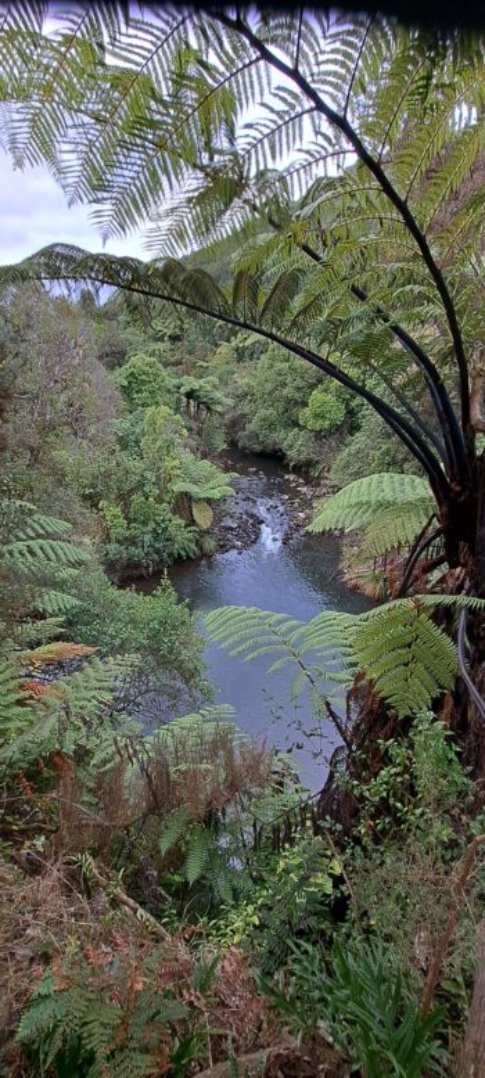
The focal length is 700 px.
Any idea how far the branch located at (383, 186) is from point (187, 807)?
3.79m
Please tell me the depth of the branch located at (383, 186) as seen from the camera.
3.50m
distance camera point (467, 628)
4.39m
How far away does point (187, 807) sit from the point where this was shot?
4.49m
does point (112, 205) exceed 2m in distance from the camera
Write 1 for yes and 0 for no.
1
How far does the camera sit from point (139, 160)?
3.28m
